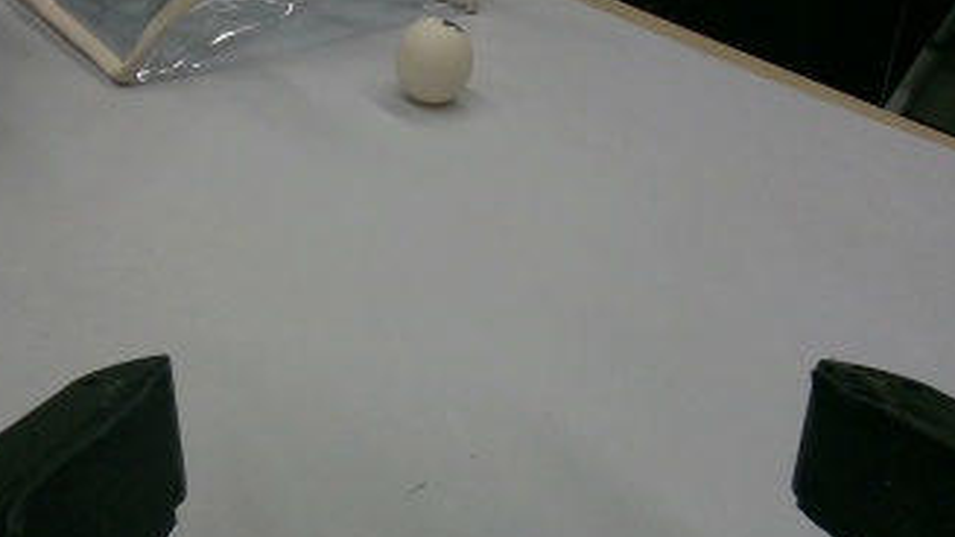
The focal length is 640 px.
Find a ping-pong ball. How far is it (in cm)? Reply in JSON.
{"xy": [433, 51], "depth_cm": 30.3}
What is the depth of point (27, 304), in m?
0.201
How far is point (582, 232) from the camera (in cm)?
26.2
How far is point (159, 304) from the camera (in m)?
0.207
